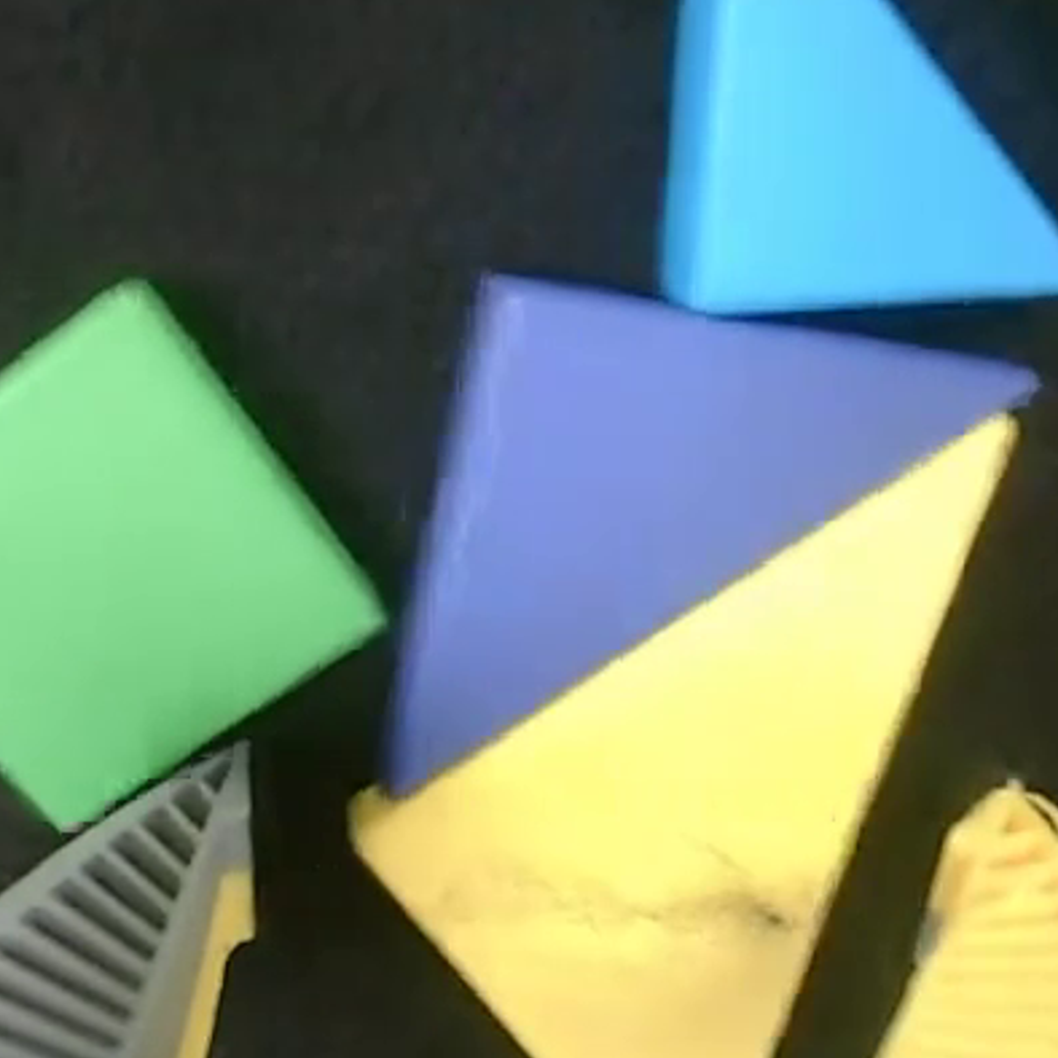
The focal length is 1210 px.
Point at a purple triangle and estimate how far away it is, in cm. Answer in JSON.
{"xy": [629, 503], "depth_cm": 10.5}
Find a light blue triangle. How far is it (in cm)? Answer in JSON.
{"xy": [833, 165], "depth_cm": 9.6}
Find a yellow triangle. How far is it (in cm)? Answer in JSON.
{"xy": [688, 847], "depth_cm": 11.4}
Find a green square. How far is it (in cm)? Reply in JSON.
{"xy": [84, 554], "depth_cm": 10.1}
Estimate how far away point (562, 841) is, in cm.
11.4
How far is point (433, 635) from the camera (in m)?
0.108
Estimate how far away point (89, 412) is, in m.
0.097
